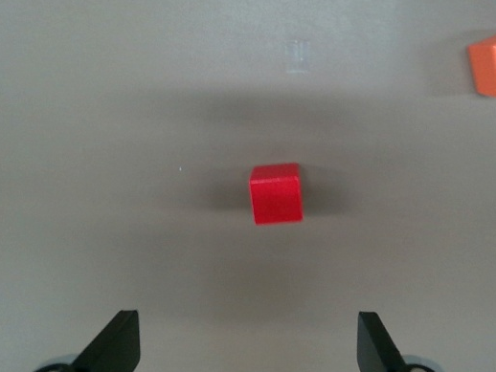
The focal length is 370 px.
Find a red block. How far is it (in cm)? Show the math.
Pixel: (273, 183)
Opposite edges: (273, 164), (278, 221)
Size in pixels = sqrt((278 - 273)^2 + (221 - 164)^2) = 57 px
True size: about 6.1 cm
Distance from the camera = focal length * true size / size in pixels = 370 * 6.1 / 57 = 39.6 cm
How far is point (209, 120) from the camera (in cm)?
39.1
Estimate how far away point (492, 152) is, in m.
0.390
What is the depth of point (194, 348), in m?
0.493
